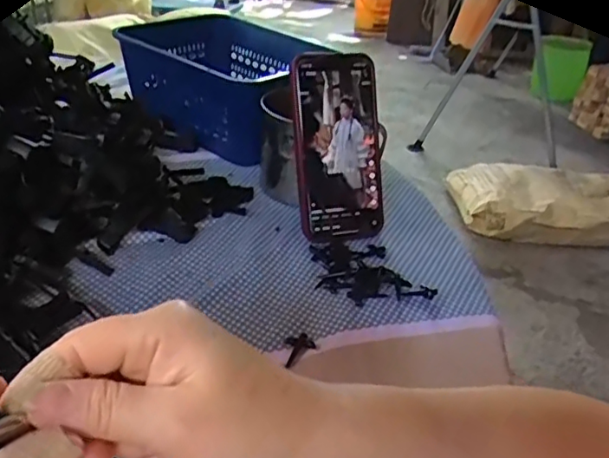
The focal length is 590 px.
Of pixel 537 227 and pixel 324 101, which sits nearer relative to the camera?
pixel 324 101

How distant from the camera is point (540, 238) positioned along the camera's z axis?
2.00 m

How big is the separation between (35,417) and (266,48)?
651 mm

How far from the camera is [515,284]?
1856mm

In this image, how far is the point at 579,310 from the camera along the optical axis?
1887 millimetres

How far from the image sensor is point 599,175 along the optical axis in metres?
2.38

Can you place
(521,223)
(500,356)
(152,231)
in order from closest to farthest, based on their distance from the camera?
1. (500,356)
2. (152,231)
3. (521,223)

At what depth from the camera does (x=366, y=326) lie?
1.408 feet

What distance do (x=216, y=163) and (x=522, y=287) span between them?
4.831 feet

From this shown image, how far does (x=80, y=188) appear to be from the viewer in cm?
46.1

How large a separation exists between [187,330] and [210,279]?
252 millimetres

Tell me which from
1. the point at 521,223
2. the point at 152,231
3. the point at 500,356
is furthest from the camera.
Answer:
the point at 521,223

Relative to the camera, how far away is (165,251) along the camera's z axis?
19.47 inches

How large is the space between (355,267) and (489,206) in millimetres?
1635

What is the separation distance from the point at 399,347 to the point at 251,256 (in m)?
0.15

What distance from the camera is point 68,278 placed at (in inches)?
17.68

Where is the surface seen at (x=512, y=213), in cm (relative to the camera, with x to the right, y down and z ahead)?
(70.1, -5.1, 199.3)

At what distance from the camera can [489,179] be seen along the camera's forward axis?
7.303 ft

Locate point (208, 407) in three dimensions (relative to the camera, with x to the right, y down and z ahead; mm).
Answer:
(-33, 62, 206)

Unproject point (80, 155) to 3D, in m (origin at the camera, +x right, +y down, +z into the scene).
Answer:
(-0.178, -0.058, 0.468)

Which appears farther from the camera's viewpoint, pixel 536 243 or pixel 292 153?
pixel 536 243

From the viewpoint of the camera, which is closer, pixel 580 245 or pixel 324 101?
pixel 324 101

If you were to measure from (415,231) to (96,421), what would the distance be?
42.9 centimetres
